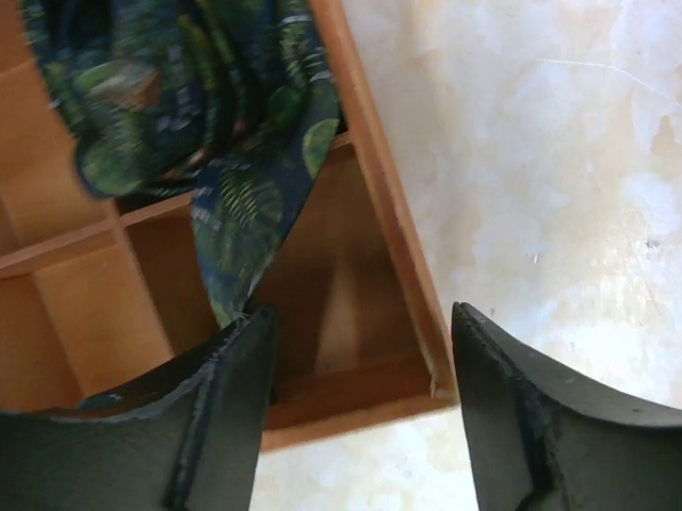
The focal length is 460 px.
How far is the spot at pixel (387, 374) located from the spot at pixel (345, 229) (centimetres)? The vector from the spot at pixel (387, 374) to the spot at pixel (345, 229) has a length of 5.9 cm.
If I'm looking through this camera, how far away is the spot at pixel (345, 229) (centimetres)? As far as I can tell, the spot at pixel (345, 229) is 18.6 cm from the camera.
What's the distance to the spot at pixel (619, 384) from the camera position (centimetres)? The distance between the camera and the spot at pixel (619, 384) comes out to 17.5 cm.
